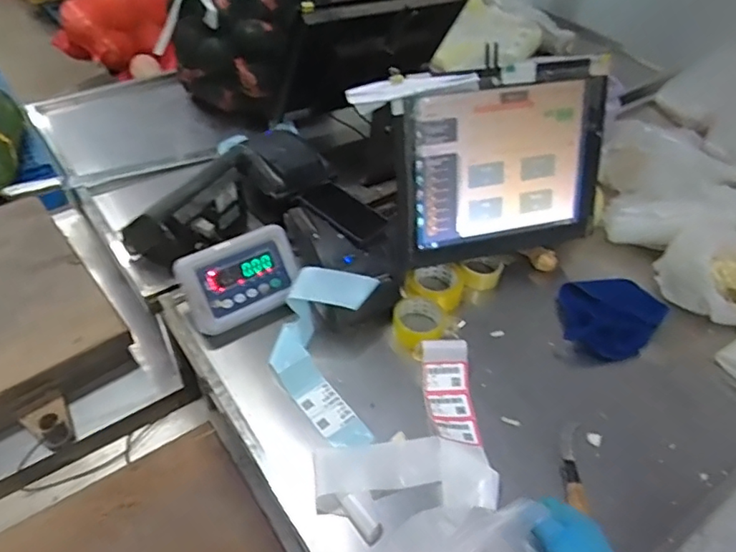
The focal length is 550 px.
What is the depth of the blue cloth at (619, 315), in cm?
102.5
